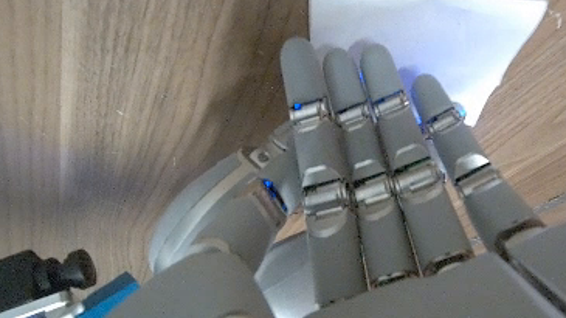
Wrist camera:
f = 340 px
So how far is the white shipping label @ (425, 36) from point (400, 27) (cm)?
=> The distance is about 1.3 centimeters.
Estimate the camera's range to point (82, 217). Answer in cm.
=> Roughly 31.7 centimeters.
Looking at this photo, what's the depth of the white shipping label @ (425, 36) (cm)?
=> Approximately 15.9 centimeters.
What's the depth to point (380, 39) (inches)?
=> Looks like 6.4 inches.
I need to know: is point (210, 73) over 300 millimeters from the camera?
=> No.
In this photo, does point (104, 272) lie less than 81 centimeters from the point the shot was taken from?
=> Yes.
